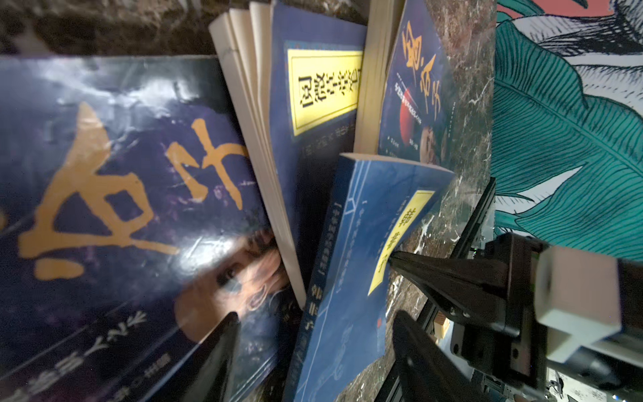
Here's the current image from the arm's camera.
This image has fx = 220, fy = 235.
distance between the blue yellow-label book at pixel column 354, row 244 and the navy gold-lettered portrait book at pixel column 103, row 208 ... 95 millimetres
the blue yellow-label book at pixel column 354, row 244 depth (from camera) ... 111 millimetres
the navy gold-lettered portrait book at pixel column 103, row 208 distance from lens ... 67 millimetres
depth order the point at column 544, row 206 vs the point at column 531, row 330 - farther ... the point at column 544, row 206
the point at column 461, row 42 observed depth ... 333 millimetres
